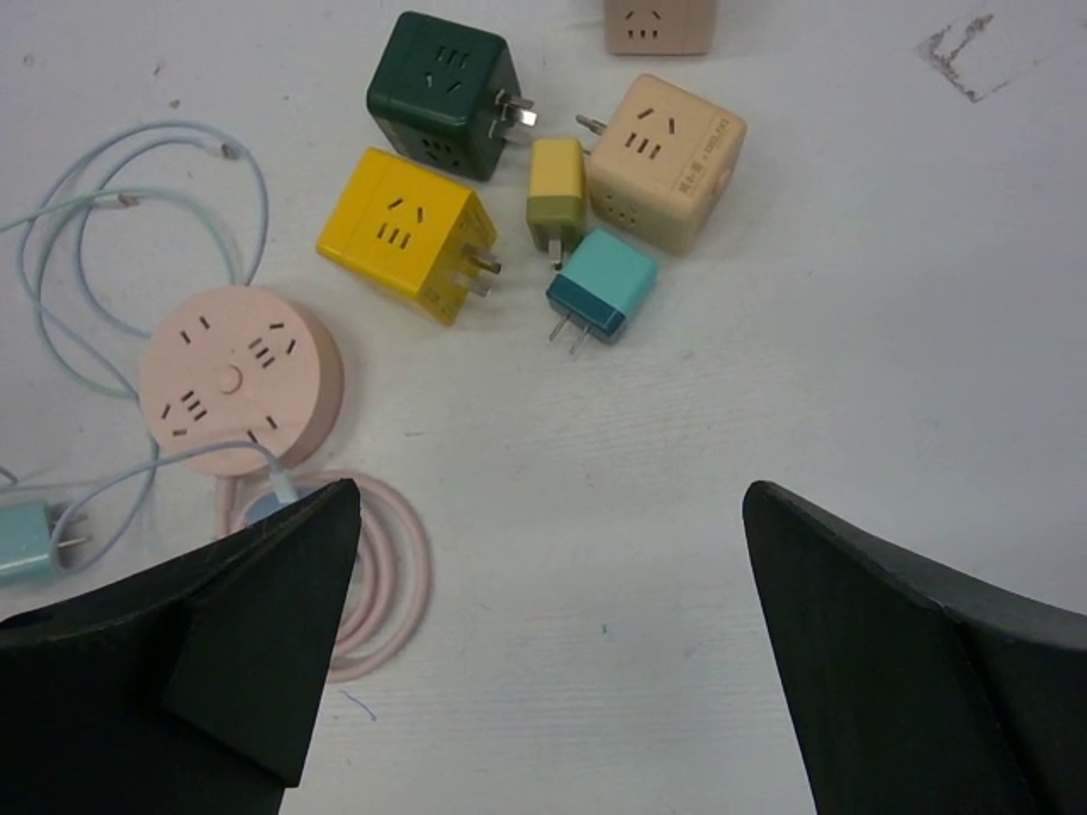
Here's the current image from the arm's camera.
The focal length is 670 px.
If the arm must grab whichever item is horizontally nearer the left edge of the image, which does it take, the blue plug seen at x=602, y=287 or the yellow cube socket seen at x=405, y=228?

The yellow cube socket

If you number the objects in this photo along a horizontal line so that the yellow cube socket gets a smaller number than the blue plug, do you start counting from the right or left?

Left

